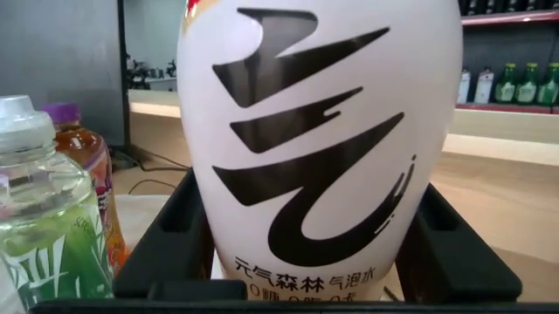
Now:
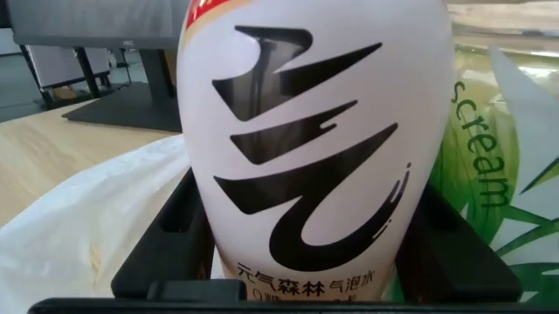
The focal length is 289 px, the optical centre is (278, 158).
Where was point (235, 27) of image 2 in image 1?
moved
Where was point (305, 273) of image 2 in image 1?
moved
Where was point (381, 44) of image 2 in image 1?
moved
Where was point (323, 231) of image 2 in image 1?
moved
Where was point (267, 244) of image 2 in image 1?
moved
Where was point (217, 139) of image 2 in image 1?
moved
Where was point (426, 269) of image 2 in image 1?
on the gripper
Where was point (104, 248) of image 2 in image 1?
out of view
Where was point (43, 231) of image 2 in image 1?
out of view
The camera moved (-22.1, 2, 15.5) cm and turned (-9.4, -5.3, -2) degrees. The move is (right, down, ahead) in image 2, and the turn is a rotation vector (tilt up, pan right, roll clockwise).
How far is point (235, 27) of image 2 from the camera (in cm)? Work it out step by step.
In image 1: it moved, so can't triangulate
Estimated depth ≈ 5.3 cm
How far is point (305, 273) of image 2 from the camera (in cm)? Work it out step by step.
In image 1: it moved, so can't triangulate
Estimated depth ≈ 7.5 cm
